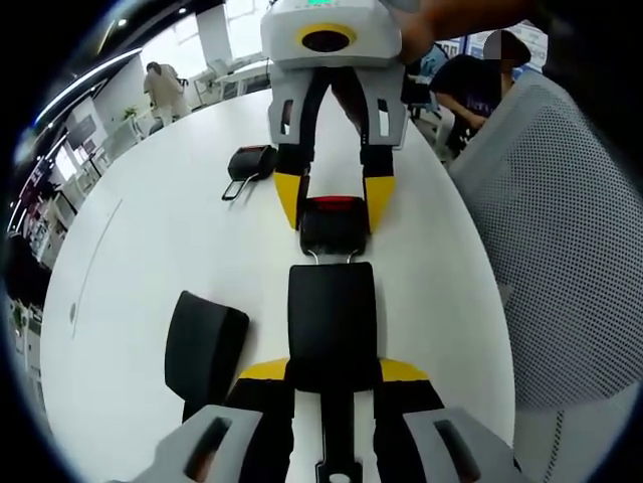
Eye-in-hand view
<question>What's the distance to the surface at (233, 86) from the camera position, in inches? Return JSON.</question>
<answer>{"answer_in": 66.1}</answer>
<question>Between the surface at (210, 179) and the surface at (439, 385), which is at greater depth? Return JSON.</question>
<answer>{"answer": "surface at (210, 179)"}</answer>
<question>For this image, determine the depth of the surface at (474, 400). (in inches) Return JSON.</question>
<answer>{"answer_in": 4.0}</answer>
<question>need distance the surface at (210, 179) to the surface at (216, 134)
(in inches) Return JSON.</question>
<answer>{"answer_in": 6.5}</answer>
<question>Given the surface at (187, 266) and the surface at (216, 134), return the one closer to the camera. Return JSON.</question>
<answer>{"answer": "surface at (187, 266)"}</answer>
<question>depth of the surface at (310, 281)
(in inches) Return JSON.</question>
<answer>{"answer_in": 4.6}</answer>
